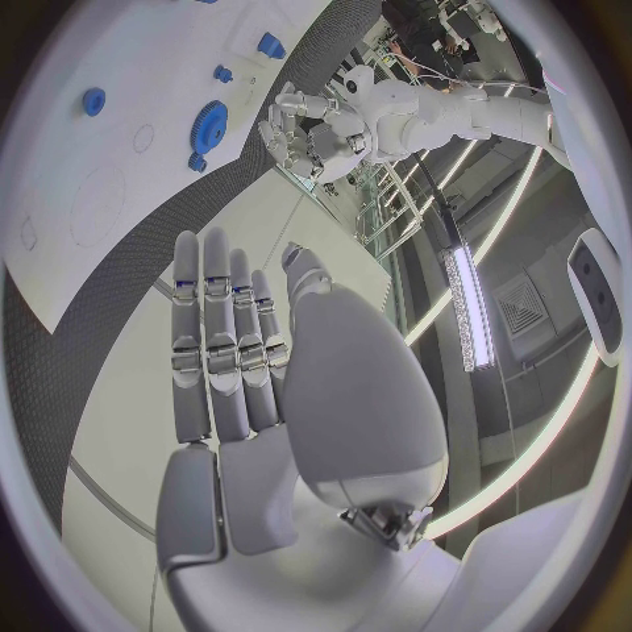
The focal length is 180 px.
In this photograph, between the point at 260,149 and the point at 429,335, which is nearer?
the point at 260,149

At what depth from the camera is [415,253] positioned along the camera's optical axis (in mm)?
2275

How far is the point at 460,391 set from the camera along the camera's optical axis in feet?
4.363

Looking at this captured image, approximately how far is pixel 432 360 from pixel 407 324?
507 millimetres

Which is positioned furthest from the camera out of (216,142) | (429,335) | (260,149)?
(429,335)

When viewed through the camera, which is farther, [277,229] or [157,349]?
[277,229]

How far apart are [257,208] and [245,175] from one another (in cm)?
49.5

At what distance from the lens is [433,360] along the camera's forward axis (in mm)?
1678

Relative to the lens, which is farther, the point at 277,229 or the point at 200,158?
the point at 277,229

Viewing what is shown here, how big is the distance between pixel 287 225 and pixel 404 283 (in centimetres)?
198.0

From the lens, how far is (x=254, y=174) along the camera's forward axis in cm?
48.5

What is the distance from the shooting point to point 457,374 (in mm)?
1399

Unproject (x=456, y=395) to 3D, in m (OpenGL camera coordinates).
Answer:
(1.455, -0.642, -1.354)

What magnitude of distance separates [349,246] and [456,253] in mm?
708

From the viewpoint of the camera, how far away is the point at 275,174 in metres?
0.913

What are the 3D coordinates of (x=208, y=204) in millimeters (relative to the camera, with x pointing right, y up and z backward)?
(-220, 192, -319)

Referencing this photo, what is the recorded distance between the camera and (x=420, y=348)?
6.049 ft

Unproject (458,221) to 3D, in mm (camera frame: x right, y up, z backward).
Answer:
(2164, 1095, -1915)

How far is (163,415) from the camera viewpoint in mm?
540

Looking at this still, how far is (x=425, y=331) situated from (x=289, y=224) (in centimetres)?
183.2

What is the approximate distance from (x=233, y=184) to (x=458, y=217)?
2.990 meters

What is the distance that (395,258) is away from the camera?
2275 mm

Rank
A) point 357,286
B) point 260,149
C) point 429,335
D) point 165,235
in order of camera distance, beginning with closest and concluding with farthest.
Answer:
point 165,235 < point 260,149 < point 357,286 < point 429,335
